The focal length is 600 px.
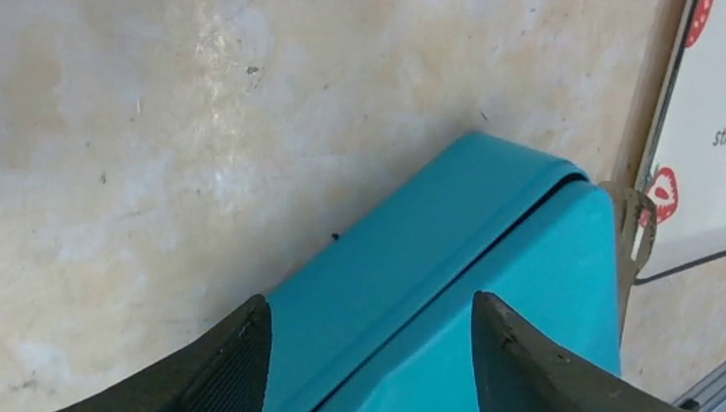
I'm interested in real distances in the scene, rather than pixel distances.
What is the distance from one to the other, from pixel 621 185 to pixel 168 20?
30.3 cm

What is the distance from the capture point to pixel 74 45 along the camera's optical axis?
0.183 meters

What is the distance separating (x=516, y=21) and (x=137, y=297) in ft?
0.694

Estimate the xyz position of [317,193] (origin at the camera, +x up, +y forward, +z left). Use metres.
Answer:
(0.005, 0.255, 0.019)

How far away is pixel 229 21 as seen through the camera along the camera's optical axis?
20.8cm

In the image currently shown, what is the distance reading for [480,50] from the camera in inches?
11.17

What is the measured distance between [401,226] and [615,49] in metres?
0.187

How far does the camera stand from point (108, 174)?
0.200m

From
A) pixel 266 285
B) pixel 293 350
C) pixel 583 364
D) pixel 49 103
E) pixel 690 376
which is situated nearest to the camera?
pixel 583 364

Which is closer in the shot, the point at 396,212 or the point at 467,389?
the point at 467,389

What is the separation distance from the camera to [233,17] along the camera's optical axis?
0.684 ft

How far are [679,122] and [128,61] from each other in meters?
0.370

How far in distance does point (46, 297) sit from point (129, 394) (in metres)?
0.138

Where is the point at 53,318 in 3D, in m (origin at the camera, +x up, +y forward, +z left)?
(-0.039, 0.205, 0.106)

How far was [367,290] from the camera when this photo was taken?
0.781 ft

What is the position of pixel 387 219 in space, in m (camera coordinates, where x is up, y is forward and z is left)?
(-0.006, 0.266, -0.011)

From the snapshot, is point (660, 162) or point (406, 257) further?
point (660, 162)

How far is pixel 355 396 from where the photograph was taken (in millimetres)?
210

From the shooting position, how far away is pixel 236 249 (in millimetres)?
240

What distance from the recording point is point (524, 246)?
0.238 m

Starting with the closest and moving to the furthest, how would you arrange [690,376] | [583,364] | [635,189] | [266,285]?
1. [583,364]
2. [266,285]
3. [635,189]
4. [690,376]

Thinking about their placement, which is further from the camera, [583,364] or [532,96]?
[532,96]
